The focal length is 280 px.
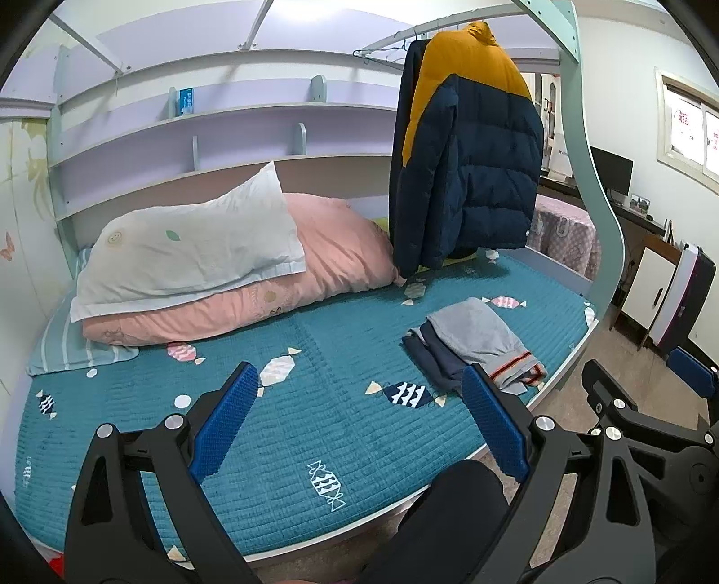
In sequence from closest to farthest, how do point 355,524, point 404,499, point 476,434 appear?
1. point 355,524
2. point 404,499
3. point 476,434

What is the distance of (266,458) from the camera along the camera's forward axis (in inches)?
15.62

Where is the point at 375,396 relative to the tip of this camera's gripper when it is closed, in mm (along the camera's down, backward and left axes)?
(184, -406, -32)

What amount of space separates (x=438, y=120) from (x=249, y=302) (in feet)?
2.093

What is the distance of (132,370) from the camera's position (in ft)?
1.695

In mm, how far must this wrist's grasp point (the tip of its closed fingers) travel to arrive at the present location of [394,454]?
388

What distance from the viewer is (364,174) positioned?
1.331 meters

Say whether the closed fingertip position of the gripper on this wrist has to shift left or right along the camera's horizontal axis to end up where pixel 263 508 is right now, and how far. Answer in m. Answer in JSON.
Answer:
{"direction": "left", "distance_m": 0.150}

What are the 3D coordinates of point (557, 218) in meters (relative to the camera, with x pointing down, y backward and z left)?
(-0.295, -0.901, -0.821)

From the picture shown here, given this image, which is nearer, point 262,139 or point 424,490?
point 424,490

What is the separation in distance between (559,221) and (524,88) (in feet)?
1.837

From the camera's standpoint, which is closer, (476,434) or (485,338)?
(476,434)

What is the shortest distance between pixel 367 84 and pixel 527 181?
0.937m

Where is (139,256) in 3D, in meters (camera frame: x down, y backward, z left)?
(-0.088, -0.558, 0.580)

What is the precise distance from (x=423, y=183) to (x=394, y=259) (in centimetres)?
24.6

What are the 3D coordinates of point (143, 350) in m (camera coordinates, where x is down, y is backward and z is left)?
(0.169, -0.585, 0.603)

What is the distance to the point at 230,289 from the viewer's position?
66.3cm

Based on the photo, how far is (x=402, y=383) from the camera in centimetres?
56.7

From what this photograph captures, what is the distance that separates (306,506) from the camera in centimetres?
32.6

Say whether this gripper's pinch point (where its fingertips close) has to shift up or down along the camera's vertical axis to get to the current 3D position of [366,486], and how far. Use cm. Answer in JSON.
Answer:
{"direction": "down", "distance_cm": 28.3}

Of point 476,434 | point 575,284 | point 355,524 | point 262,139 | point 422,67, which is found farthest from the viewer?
point 262,139

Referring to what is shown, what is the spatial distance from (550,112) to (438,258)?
7.243 feet

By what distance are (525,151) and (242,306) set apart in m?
0.967

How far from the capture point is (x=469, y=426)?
461 millimetres

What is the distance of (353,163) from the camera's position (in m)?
1.268

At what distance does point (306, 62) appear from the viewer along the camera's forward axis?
938mm
